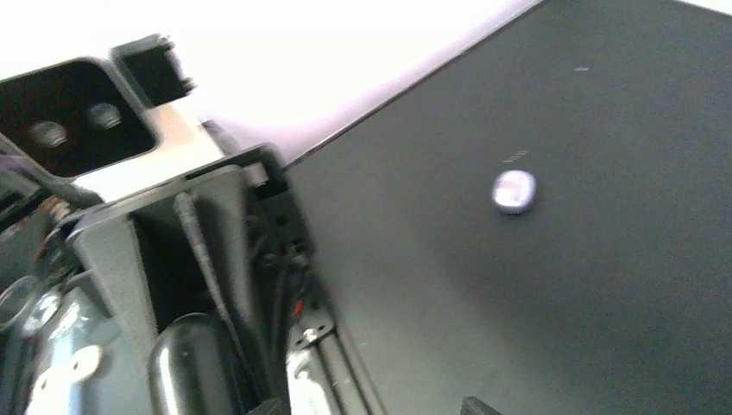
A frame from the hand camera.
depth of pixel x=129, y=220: 6 in
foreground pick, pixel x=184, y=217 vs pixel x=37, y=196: pixel x=184, y=217
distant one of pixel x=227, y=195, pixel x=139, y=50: pixel x=227, y=195
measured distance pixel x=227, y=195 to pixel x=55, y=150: 2 in
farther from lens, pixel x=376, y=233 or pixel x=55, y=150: pixel x=376, y=233
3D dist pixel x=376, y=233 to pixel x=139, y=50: 18 in
